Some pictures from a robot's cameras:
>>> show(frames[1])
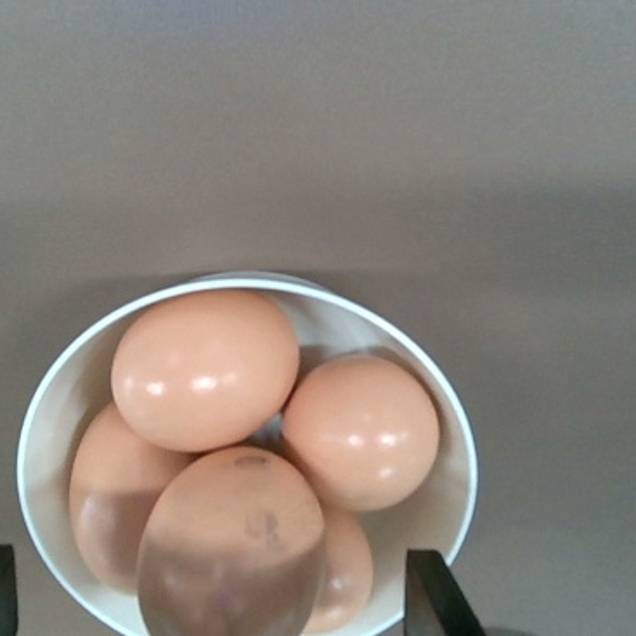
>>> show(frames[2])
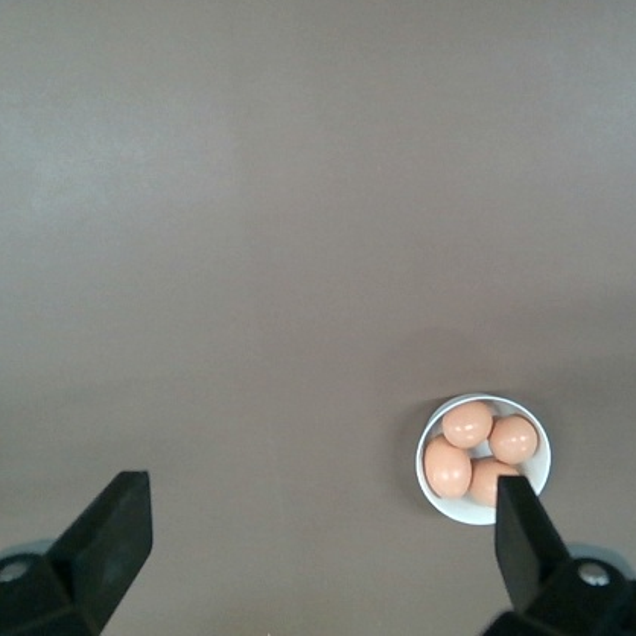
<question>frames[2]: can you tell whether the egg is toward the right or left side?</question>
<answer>right</answer>
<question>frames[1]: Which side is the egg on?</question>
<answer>left</answer>
